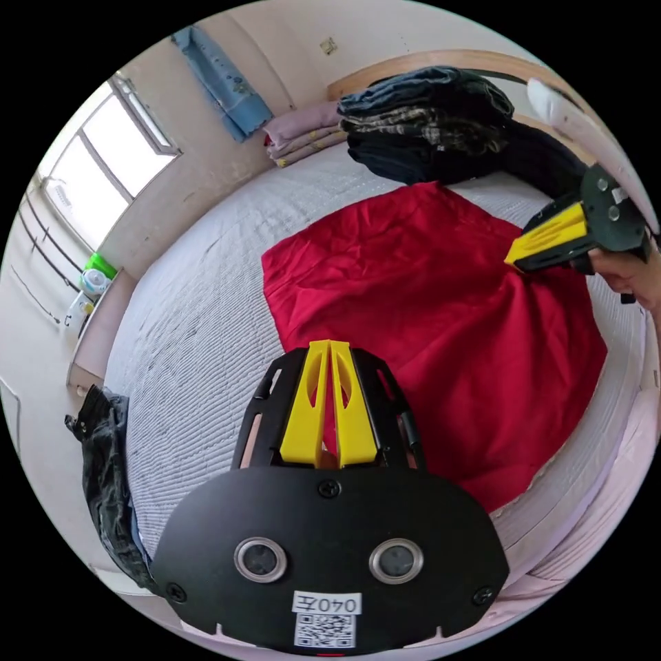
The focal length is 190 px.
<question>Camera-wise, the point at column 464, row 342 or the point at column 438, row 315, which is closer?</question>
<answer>the point at column 464, row 342</answer>
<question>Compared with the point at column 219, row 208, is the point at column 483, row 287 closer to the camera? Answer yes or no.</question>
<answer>yes</answer>
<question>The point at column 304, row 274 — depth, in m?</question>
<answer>0.320 m</answer>
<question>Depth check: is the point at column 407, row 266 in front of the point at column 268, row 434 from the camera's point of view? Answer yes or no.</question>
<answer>no</answer>
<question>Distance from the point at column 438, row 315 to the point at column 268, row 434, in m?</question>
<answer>0.212 m</answer>
